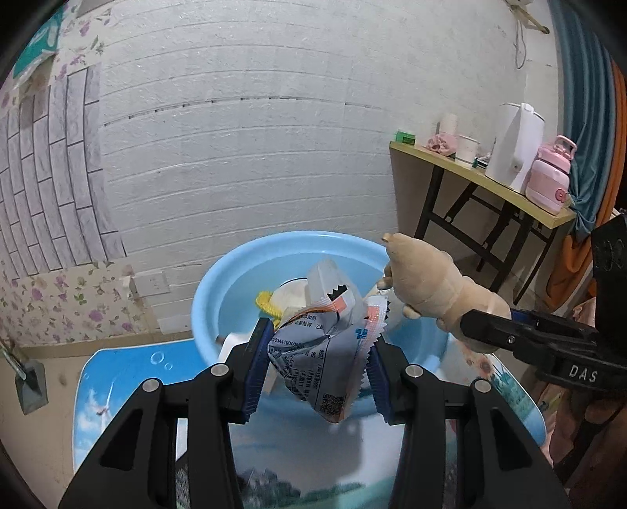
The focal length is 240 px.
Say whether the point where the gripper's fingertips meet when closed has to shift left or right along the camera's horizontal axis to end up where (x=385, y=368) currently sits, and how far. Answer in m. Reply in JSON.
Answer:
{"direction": "right", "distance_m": 0.026}

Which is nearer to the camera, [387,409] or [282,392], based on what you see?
[387,409]

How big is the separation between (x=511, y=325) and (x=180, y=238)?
0.740m

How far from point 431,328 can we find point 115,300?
0.910 metres

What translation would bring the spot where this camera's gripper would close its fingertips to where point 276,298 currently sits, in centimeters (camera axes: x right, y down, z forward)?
(-4.2, 0.6, 13.1)

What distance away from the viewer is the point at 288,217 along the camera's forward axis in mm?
742

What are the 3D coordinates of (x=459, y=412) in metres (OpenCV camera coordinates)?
(0.050, 0.053, 0.060)

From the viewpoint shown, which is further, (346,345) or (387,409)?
(346,345)

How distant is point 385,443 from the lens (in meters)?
0.183

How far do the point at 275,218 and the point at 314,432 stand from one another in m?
0.623

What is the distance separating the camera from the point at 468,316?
0.420 ft

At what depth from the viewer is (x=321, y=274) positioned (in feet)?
0.715

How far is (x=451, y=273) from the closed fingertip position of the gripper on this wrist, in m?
0.092

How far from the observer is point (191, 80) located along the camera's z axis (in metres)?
0.401

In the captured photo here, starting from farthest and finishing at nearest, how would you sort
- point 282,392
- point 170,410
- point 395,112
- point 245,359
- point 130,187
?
point 395,112 → point 130,187 → point 282,392 → point 245,359 → point 170,410

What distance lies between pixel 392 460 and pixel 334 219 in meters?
0.734

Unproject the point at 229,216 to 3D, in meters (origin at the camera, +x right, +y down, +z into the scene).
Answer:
(-0.247, -0.130, 0.659)

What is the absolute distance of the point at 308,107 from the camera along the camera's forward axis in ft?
1.847

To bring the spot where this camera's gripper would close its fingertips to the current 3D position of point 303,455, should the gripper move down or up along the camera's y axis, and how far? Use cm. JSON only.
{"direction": "down", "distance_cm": 14.8}

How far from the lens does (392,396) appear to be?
67mm

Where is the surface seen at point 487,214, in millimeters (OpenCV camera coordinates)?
(1074, -295, 1198)

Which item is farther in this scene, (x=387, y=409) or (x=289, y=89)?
(x=289, y=89)

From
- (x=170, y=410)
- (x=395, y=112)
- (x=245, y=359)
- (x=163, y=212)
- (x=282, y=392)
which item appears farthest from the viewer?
(x=395, y=112)

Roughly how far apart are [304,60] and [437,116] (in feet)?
1.850

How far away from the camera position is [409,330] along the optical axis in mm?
248

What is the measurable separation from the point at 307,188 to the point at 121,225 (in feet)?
1.893

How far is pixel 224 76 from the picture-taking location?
1.411 feet
